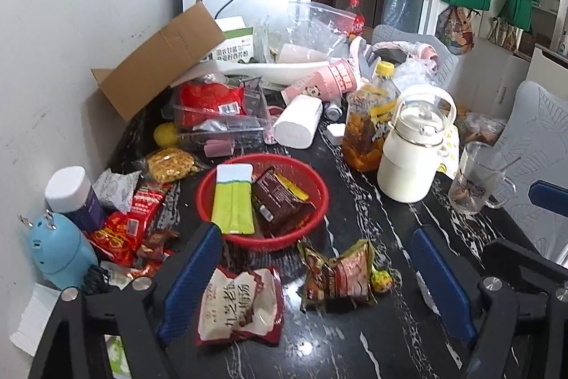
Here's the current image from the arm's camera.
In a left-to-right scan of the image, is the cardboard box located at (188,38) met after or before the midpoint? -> before
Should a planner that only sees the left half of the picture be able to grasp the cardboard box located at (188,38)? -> yes
